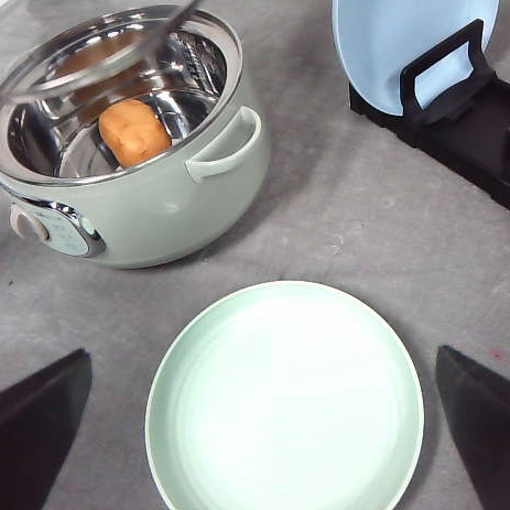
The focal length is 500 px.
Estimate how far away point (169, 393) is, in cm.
38.7
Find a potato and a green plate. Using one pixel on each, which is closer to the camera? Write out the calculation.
Potato: at (136, 132), depth ≈ 45.5 cm
Green plate: at (285, 400), depth ≈ 37.6 cm
Depths: 37.6 < 45.5
Answer: green plate
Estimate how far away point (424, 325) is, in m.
0.40
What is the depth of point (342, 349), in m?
0.39
